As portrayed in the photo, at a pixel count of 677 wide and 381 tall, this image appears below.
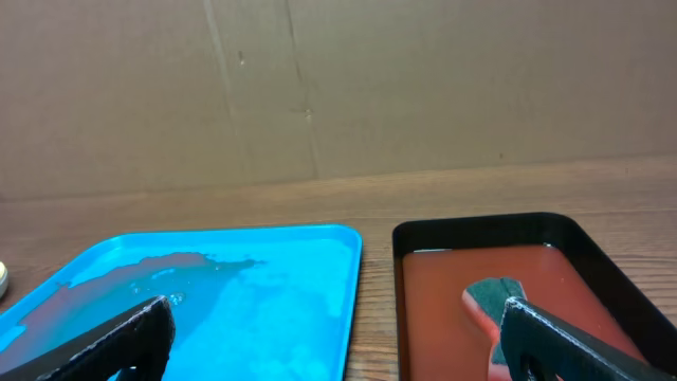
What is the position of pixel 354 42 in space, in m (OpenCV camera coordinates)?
(0.031, -0.233, 0.546)

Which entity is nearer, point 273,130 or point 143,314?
point 143,314

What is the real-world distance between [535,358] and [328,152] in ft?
1.85

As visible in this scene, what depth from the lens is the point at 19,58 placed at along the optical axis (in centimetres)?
66.2

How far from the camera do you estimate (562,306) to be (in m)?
0.30

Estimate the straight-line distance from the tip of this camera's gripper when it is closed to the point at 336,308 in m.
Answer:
0.26

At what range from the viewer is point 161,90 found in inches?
25.10

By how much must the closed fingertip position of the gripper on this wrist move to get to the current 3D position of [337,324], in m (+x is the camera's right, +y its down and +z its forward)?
(0.003, 0.093, 0.229)

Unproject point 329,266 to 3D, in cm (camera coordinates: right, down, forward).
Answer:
(-0.7, 9.2, 40.8)

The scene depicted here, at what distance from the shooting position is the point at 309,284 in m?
0.38

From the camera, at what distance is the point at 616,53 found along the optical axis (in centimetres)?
49.2

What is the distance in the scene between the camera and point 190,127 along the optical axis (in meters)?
0.66

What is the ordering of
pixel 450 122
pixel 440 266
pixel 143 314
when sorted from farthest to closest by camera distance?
1. pixel 450 122
2. pixel 440 266
3. pixel 143 314

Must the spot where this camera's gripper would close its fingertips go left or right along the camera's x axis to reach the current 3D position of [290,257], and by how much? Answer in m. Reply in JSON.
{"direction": "left", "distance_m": 0.057}

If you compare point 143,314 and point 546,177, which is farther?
point 546,177

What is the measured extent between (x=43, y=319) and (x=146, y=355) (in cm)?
44.6

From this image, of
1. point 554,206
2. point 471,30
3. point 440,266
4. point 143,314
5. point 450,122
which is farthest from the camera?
point 450,122

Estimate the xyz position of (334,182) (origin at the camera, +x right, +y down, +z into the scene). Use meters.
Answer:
(-0.001, -0.012, 0.633)

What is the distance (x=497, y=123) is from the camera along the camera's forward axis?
560mm

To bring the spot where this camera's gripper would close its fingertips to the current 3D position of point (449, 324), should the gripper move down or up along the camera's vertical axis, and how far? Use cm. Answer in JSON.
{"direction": "down", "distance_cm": 8.6}

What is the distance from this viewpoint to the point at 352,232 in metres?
0.44

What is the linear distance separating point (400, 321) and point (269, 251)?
21.0 cm

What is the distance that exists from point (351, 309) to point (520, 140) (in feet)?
1.40

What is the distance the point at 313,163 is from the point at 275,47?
21.2 cm

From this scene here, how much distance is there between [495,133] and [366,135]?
21.4 cm

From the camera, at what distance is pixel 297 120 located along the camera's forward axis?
0.62 meters

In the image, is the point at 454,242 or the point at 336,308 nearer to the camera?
the point at 336,308
